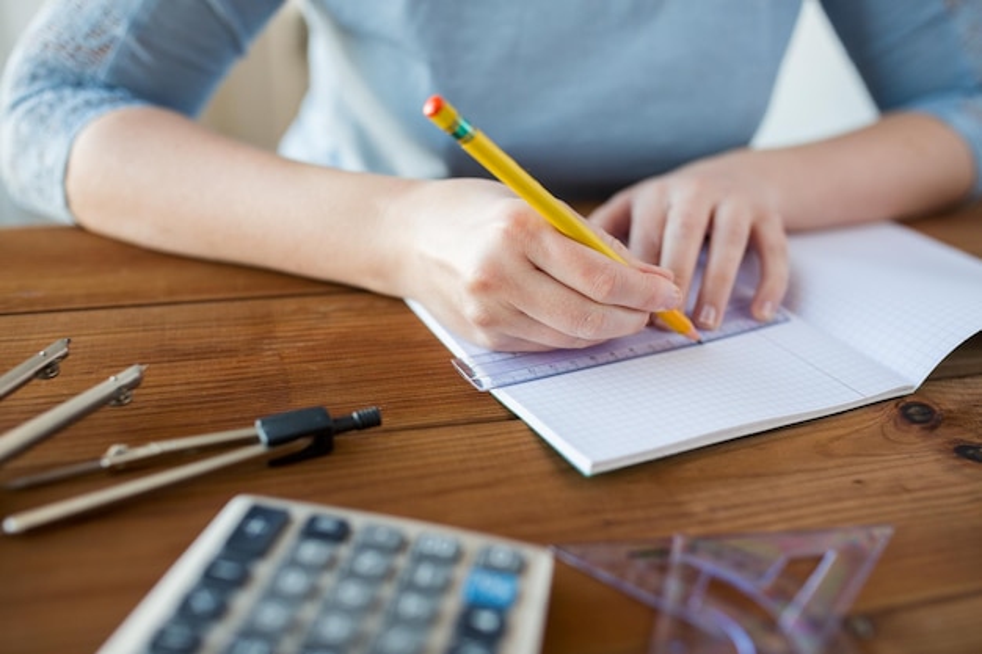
closer to viewer the spot at pixel (x=527, y=151) vs the calculator button located at (x=258, y=530): calculator button located at (x=258, y=530)
sensor-to-yellow pencil located at (x=534, y=193) distance (mm): 564
distance camera to the spot at pixel (x=781, y=460) (mm): 540
farther from lens, the spot at pixel (x=10, y=490) or the transparent plastic ruler located at (x=598, y=353): transparent plastic ruler located at (x=598, y=353)
the spot at pixel (x=642, y=0) depth (from camera) (mm): 797
distance between the spot at pixel (x=527, y=151) and the transparent plastic ruler located at (x=598, y=353) (mm): 231
